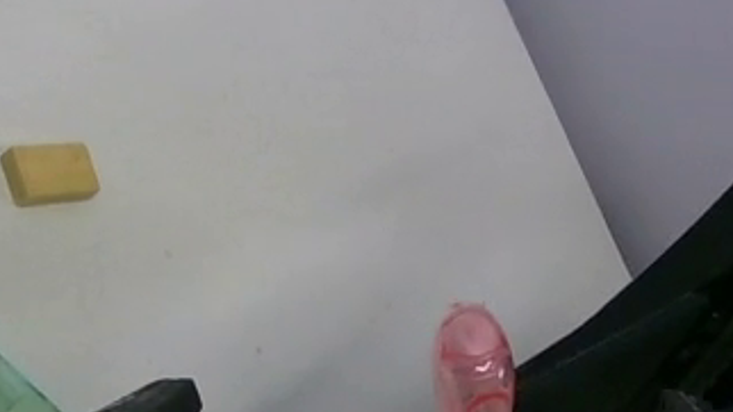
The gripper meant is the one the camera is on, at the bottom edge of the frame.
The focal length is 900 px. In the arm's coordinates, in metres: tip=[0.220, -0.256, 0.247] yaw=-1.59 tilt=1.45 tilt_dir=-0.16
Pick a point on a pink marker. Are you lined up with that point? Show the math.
Pink marker: pixel (470, 358)
Where the gripper would land, going straight down: (421, 408)
Gap right in the picture ≈ -0.002 m
Gap up in the picture ≈ 0.004 m
Picture right, in the arm's axes = (cos(yaw), sin(yaw)) = (cos(-1.59), sin(-1.59)) = (-0.019, -1.000)
Picture up, in the arm's axes = (-sin(yaw), cos(yaw)) = (1.000, -0.019)
Move = gap right * picture right + gap up * picture up = -0.002 * (-0.019, -1.000) + 0.004 * (1.000, -0.019) = (0.004, 0.002) m
Goal = tip + move = (0.220, -0.256) + (0.004, 0.002) = (0.224, -0.254) m
Distance to move = sqrt(0.004^2 + 0.002^2) = 0.004 m
Lined up (within 0.02 m)? 0.004 < 0.02, so yes
